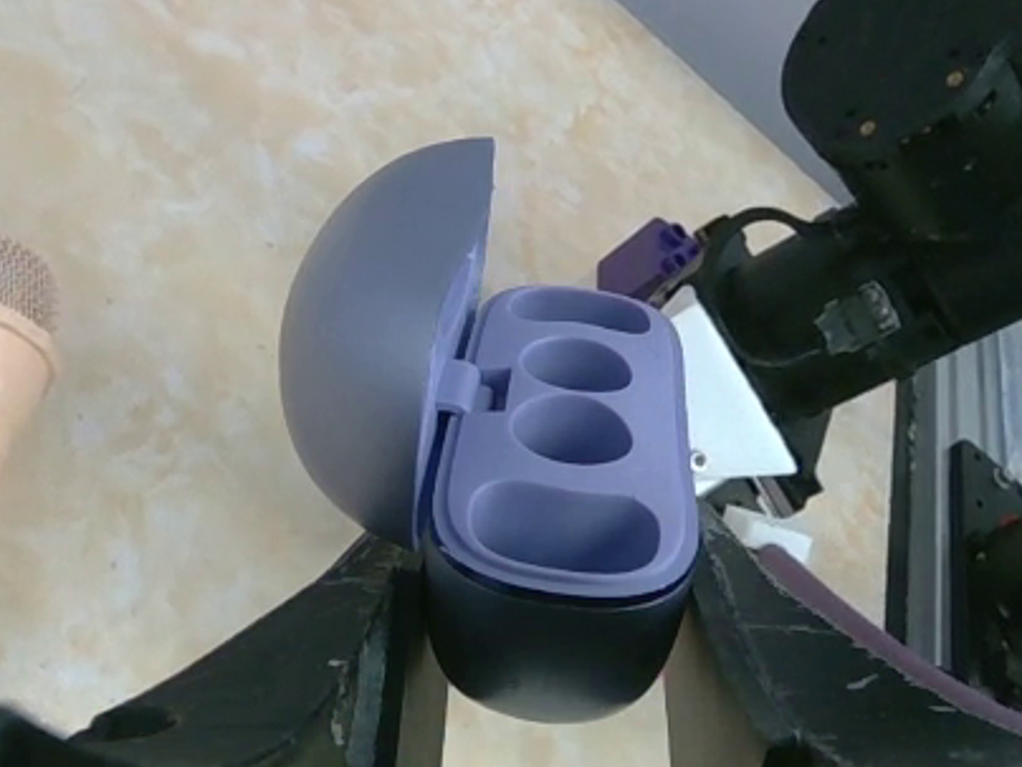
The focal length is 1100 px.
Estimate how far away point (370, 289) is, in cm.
11.4
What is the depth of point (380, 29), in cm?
53.5
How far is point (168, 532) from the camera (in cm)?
33.6
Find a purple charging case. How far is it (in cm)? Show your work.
Pixel: (484, 413)
Edge pixels: (350, 197), (667, 657)
Apparent size = √((667 - 350)² + (657 - 197)²) = 559 px
True size ≈ 6.1 cm
Distance = focal length × true size / apparent size = 1100 × 6.1 / 559 = 12.0 cm
